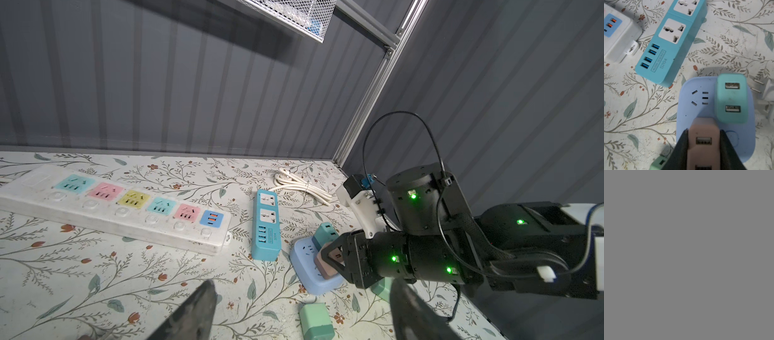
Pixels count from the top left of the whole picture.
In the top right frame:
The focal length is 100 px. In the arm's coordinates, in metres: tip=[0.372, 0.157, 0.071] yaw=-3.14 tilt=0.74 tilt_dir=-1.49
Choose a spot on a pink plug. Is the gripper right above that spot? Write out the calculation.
Pink plug: pixel (703, 139)
Going straight down, the gripper lands at: (703, 135)
Gap right in the picture ≈ 0.001 m
Gap up in the picture ≈ 0.001 m
Picture right, in the arm's axes = (cos(yaw), sin(yaw)) = (cos(-3.14), sin(-3.14)) = (-1.000, -0.002)
Picture up, in the arm's axes = (-sin(yaw), cos(yaw)) = (0.002, -1.000)
Move = gap right · picture right + gap up · picture up = 0.001 · (-1.000, -0.002) + 0.001 · (0.002, -1.000) = (-0.001, -0.001) m
Goal = tip + move = (0.372, 0.157) + (-0.001, -0.001) = (0.371, 0.156) m
Length of the move = √((-0.001)² + (-0.001)²) = 0.001 m
Lined up (within 0.02 m)? 0.001 < 0.02, so yes
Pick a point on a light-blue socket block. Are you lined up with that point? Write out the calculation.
Light-blue socket block: pixel (699, 99)
Going straight down, the gripper lands at: (703, 135)
Gap right in the picture ≈ -0.007 m
Gap up in the picture ≈ 0.034 m
Picture right, in the arm's axes = (cos(yaw), sin(yaw)) = (cos(-3.14), sin(-3.14)) = (-1.000, -0.002)
Picture up, in the arm's axes = (-sin(yaw), cos(yaw)) = (0.002, -1.000)
Move = gap right · picture right + gap up · picture up = -0.007 · (-1.000, -0.002) + 0.034 · (0.002, -1.000) = (0.007, -0.034) m
Goal = tip + move = (0.372, 0.157) + (0.007, -0.034) = (0.379, 0.123) m
Length of the move = √(0.007² + (-0.034)²) = 0.035 m
Lined up (within 0.02 m)? 0.035 ≥ 0.02, so no
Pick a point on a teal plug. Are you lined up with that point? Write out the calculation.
Teal plug: pixel (731, 99)
Going straight down, the gripper lands at: (703, 135)
Gap right in the picture ≈ 0.025 m
Gap up in the picture ≈ 0.030 m
Picture right, in the arm's axes = (cos(yaw), sin(yaw)) = (cos(-3.14), sin(-3.14)) = (-1.000, -0.002)
Picture up, in the arm's axes = (-sin(yaw), cos(yaw)) = (0.002, -1.000)
Move = gap right · picture right + gap up · picture up = 0.025 · (-1.000, -0.002) + 0.030 · (0.002, -1.000) = (-0.025, -0.030) m
Goal = tip + move = (0.372, 0.157) + (-0.025, -0.030) = (0.347, 0.127) m
Length of the move = √((-0.025)² + (-0.030)²) = 0.039 m
Lined up (within 0.02 m)? 0.039 ≥ 0.02, so no
